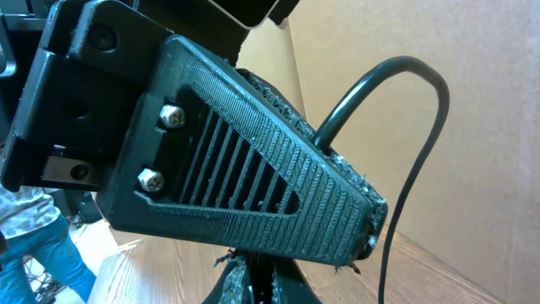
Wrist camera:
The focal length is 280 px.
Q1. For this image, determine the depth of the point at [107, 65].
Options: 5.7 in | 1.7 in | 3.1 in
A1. 3.1 in

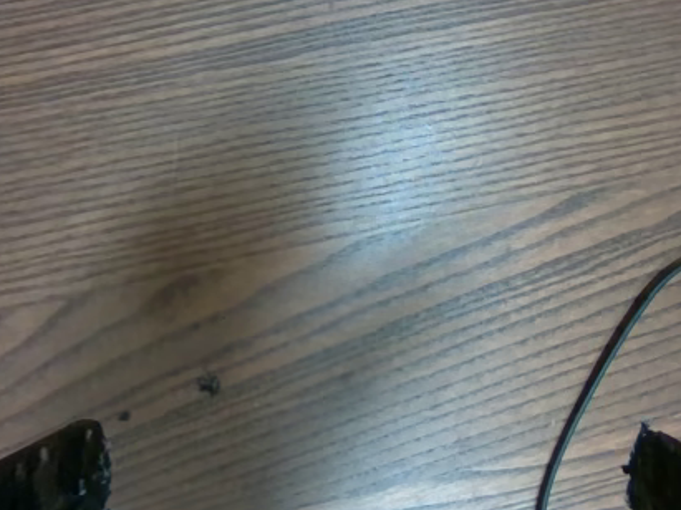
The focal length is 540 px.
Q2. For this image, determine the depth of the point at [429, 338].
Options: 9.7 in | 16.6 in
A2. 9.7 in

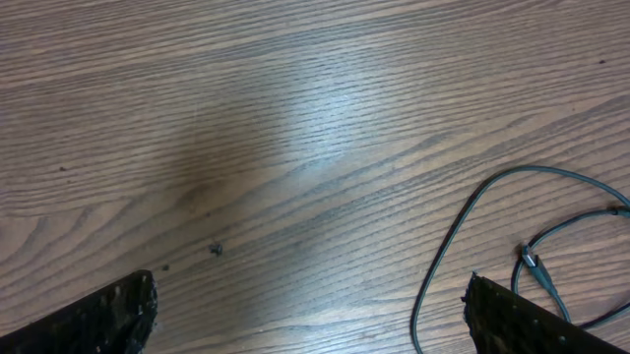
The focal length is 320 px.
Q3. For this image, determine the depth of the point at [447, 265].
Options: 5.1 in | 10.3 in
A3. 10.3 in

